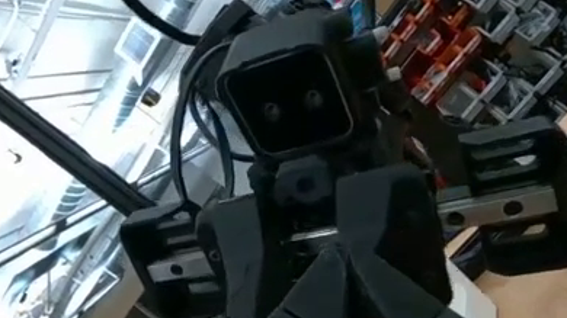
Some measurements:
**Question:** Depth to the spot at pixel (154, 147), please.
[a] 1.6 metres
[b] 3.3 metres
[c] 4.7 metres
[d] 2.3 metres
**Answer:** c

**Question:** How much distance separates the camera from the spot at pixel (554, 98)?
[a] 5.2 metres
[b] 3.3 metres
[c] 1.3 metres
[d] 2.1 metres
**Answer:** d

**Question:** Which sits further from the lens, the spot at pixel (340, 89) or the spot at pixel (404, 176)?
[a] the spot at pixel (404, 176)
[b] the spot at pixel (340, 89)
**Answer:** b

